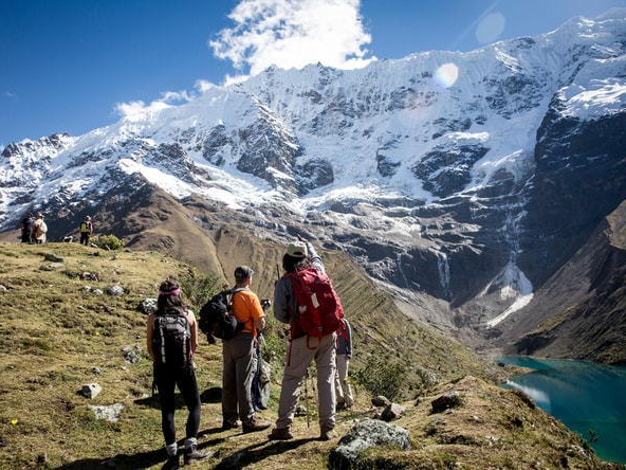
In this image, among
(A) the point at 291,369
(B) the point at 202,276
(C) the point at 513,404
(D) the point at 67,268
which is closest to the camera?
(A) the point at 291,369

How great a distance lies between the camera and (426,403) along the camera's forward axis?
10576mm

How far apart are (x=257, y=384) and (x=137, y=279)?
10.5 meters

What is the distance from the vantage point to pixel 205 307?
9048 mm

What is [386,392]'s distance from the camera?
29657 millimetres

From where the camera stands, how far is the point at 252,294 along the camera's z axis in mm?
9069

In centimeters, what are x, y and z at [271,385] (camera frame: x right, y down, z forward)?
(-129, 467, 1404)

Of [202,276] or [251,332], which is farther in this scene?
[202,276]

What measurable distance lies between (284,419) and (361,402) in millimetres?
8084

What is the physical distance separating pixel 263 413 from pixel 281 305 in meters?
4.94

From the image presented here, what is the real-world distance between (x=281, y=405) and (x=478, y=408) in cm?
392

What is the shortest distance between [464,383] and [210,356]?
8.09 meters

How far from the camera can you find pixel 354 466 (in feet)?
21.6

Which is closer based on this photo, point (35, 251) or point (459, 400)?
point (459, 400)

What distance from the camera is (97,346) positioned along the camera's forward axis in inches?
528

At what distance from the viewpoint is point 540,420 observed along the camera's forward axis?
31.3 ft

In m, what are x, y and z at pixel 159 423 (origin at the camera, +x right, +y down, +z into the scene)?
(-3.37, 4.14, 9.97)

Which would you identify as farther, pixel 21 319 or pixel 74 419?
pixel 21 319

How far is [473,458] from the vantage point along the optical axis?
21.7 ft

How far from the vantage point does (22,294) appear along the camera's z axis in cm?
1488

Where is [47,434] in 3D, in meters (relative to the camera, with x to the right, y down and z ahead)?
(-5.12, 3.84, 8.79)

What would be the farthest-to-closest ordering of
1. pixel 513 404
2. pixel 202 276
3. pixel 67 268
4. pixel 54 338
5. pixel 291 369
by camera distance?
pixel 202 276 → pixel 67 268 → pixel 54 338 → pixel 513 404 → pixel 291 369

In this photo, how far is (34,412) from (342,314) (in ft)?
21.8
